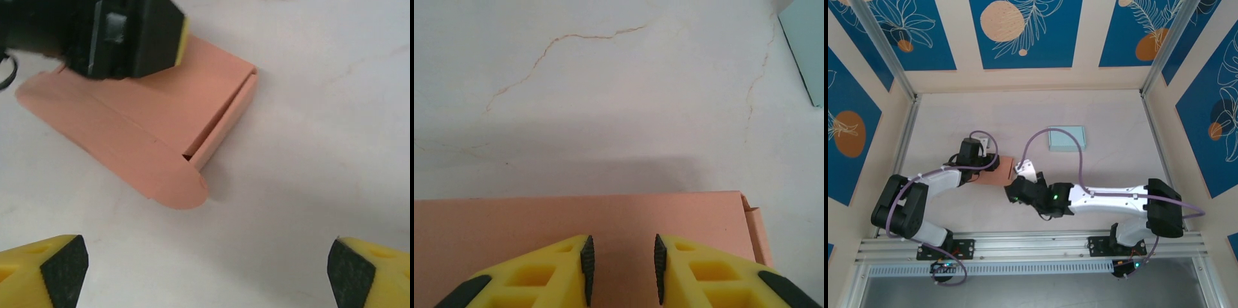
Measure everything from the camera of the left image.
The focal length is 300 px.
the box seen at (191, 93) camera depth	23.7 cm.
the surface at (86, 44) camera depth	16.6 cm.
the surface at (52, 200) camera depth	25.9 cm.
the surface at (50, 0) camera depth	15.3 cm.
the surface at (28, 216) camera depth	25.5 cm.
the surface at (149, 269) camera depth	23.1 cm.
